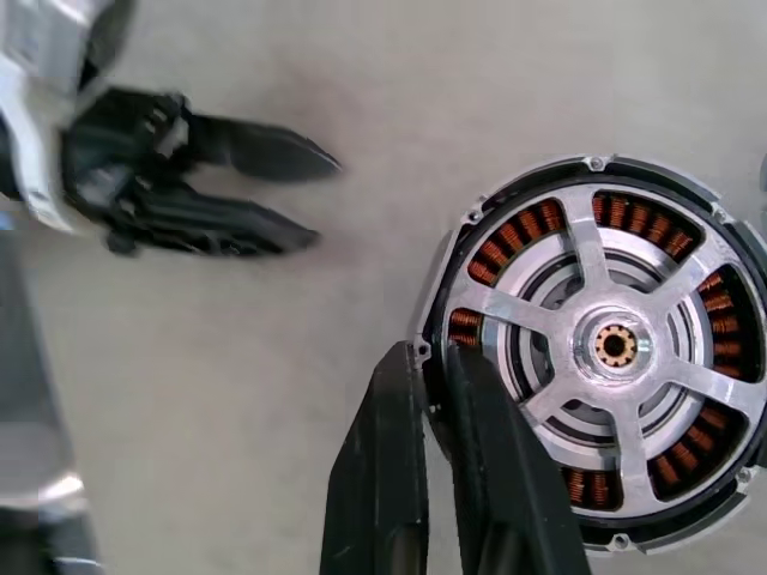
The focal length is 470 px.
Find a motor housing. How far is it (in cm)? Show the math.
Pixel: (599, 347)
Edges: (589, 156), (589, 550)
Size in pixels = 550 - 156 = 394 px
Real size ≈ 8.0 cm
Depth = focal length * real size / size in pixels = 470 * 8.0 / 394 = 9.5 cm
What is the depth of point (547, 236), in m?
0.103
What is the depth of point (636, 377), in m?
0.094
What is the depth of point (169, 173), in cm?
19.7
